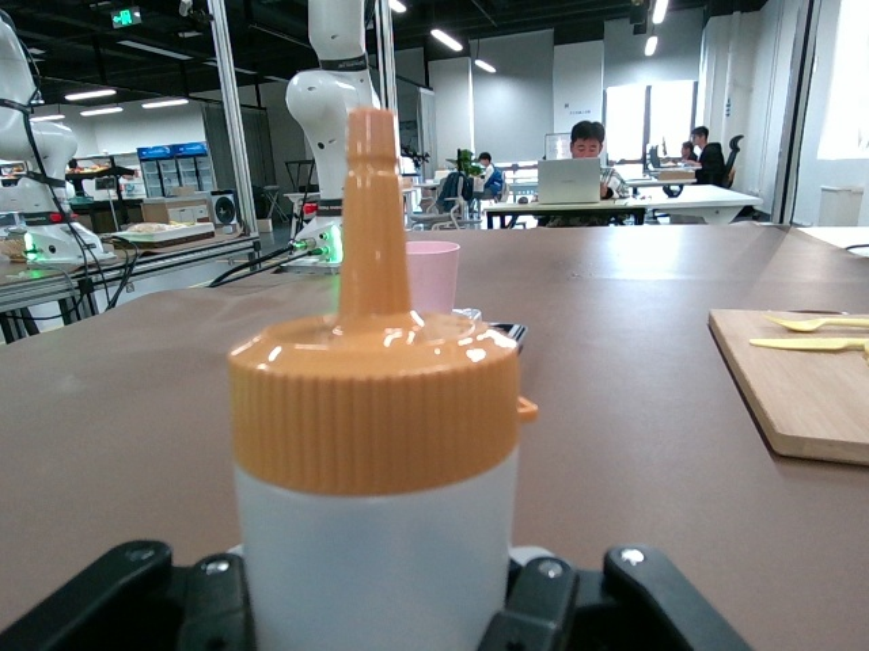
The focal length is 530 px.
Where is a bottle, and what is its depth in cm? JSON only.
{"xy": [374, 448], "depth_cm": 7.9}
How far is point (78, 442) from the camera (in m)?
0.420
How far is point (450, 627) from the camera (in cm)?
8.6
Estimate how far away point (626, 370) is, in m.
0.508
